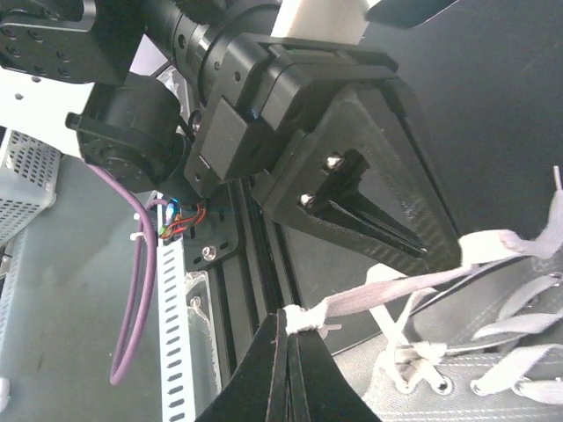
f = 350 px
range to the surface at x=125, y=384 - 13.7 inches.
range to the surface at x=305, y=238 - 12.0 inches.
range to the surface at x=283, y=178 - 5.6 inches.
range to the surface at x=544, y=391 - 5.7 inches.
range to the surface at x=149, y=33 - 7.0 inches.
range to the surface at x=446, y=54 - 11.7 inches.
